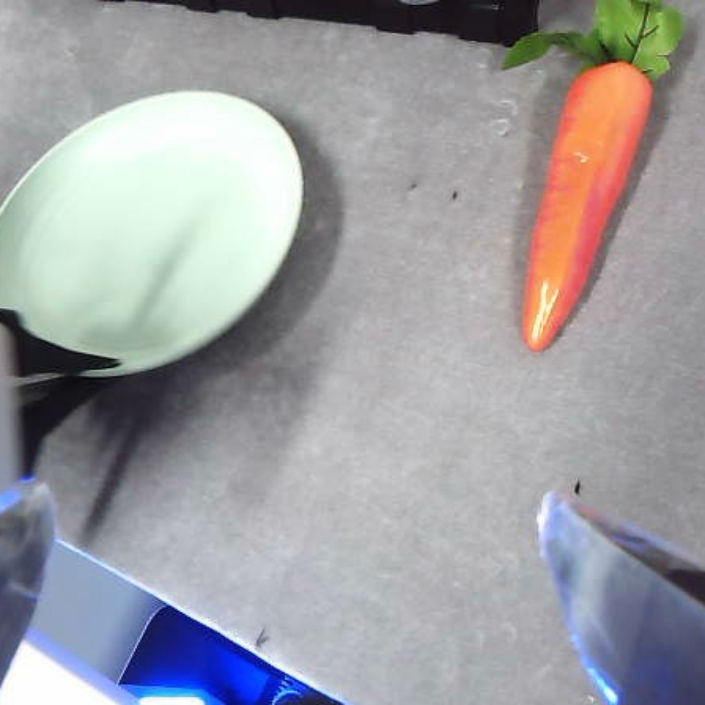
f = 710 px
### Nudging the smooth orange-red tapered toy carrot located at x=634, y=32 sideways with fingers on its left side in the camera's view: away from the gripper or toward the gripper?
away from the gripper

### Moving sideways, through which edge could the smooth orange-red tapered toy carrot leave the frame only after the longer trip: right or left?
left

